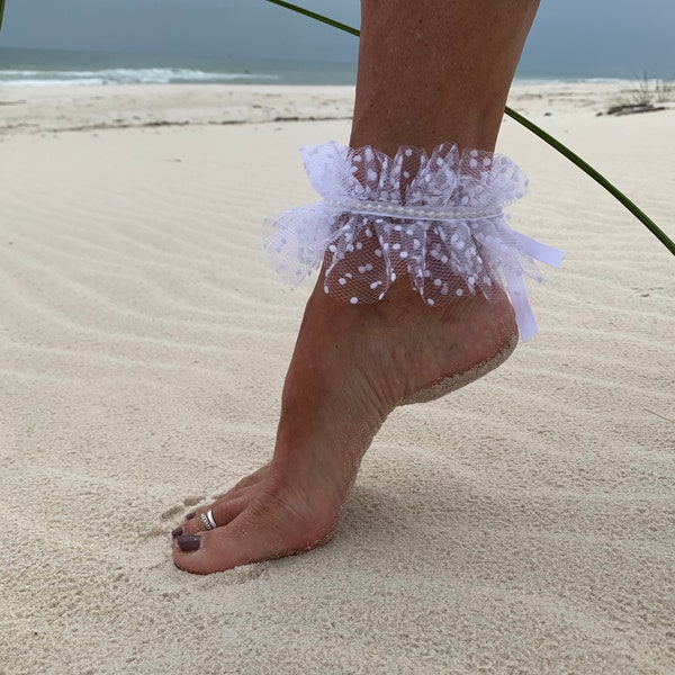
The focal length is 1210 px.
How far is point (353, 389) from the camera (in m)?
0.607
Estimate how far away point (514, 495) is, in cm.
65.8
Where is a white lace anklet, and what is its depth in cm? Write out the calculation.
Pixel: (411, 226)
Edge pixels: (267, 219), (561, 253)
Size in pixels = sqrt((561 - 267)**2 + (253 - 219)**2) = 296 px
Physical size ~ 14.5 cm
Distance = focal length * physical size / size in pixels = 1210 * 14.5 / 296 = 59.3 cm
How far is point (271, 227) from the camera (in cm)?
63.1
